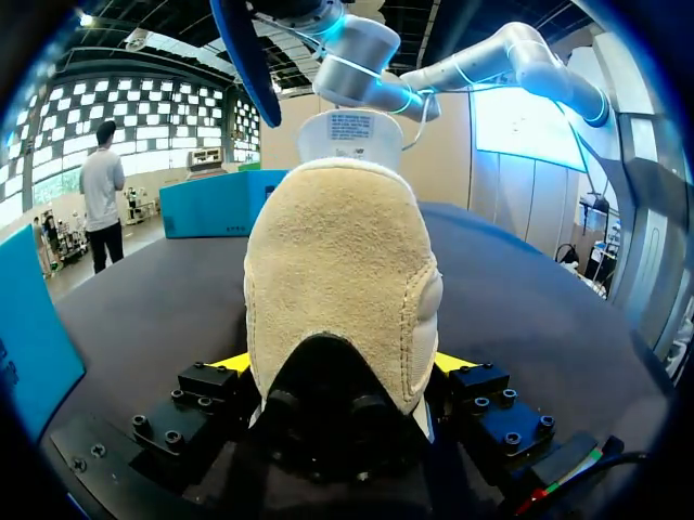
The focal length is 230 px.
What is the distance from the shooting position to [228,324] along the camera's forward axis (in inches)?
7.38

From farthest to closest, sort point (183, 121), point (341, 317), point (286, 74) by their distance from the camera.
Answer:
point (286, 74) > point (183, 121) > point (341, 317)

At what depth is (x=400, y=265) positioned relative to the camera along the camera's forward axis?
0.08m

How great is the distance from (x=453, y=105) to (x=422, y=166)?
28.88 inches

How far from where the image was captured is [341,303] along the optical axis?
2.93 inches

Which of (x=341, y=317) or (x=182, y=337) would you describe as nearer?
(x=341, y=317)

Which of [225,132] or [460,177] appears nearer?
[460,177]

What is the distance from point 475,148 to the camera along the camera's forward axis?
5.552 ft

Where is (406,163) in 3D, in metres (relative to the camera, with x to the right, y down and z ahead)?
(0.595, -0.998, 2.022)

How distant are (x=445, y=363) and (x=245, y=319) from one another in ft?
0.57

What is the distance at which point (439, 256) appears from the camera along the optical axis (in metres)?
0.35

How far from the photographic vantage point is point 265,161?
251.0cm

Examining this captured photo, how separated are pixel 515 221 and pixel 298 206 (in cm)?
257.7

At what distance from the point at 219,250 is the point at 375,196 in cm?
38.9

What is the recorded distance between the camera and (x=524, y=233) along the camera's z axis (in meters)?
1.90

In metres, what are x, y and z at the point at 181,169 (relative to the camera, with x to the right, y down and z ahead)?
(-4.055, -2.384, 4.261)

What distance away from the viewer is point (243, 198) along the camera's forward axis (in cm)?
42.6

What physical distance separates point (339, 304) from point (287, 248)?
0.085ft

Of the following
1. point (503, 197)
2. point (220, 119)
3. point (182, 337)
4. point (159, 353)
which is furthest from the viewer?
point (220, 119)

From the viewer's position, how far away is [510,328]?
0.17m

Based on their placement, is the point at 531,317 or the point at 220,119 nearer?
the point at 531,317

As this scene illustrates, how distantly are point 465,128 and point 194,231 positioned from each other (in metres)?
2.26

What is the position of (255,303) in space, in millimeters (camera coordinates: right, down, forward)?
(-33, 14, 79)
